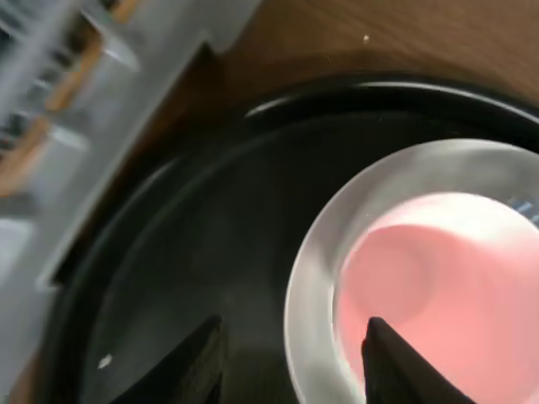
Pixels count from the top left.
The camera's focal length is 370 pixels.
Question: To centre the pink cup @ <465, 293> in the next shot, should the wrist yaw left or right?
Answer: right

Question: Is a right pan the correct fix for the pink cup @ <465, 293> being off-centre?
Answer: yes

